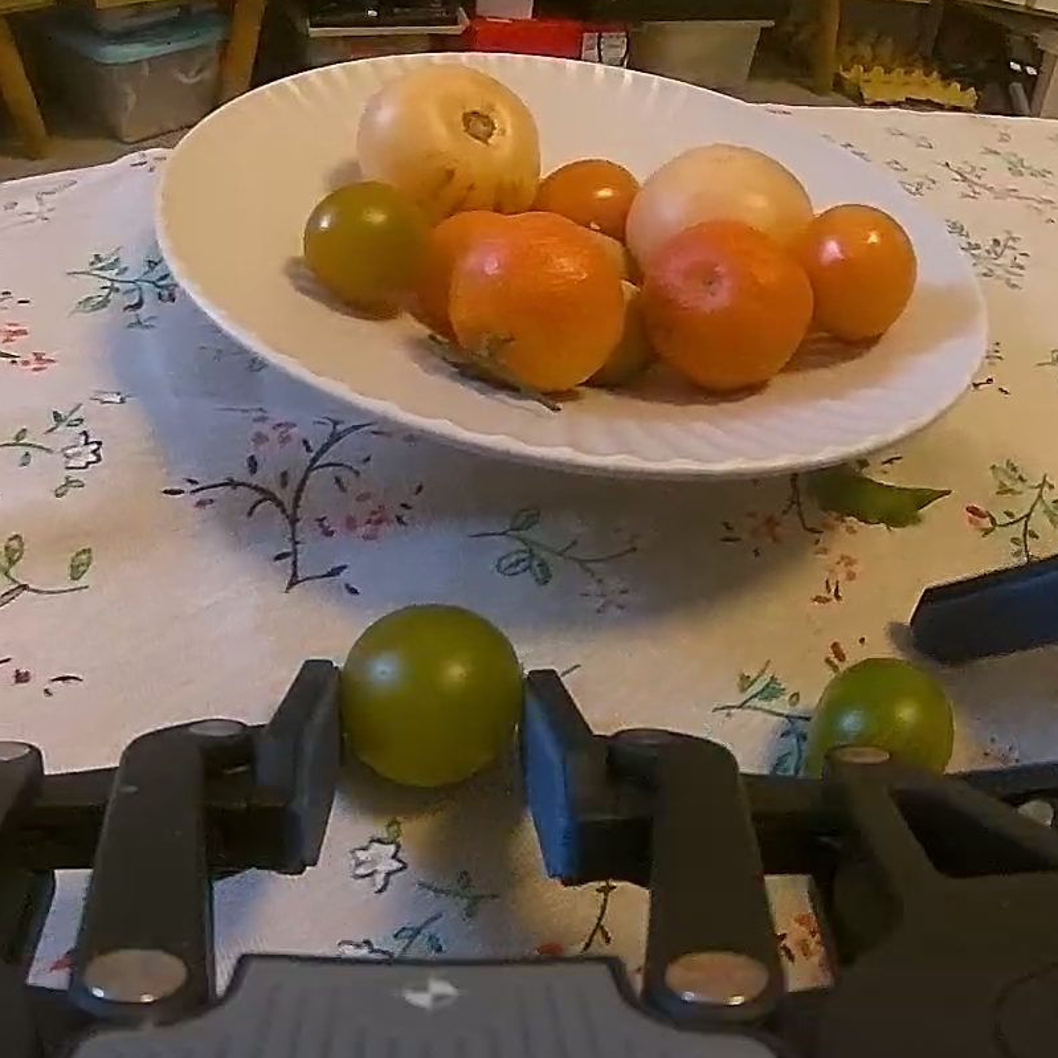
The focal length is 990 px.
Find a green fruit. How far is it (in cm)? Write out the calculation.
Position in the image: (432, 689)
Edges: (432, 607), (432, 787)
Apparent size = 787 - 607 = 180 px
Actual size ≈ 2.8 cm
Distance from the camera = focal length · actual size / apparent size = 990 · 2.8 / 180 = 15.4 cm
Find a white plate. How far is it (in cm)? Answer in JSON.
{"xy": [241, 192], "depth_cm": 24.2}
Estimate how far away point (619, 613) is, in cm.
19.3
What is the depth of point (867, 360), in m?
0.214
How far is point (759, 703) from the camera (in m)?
0.178
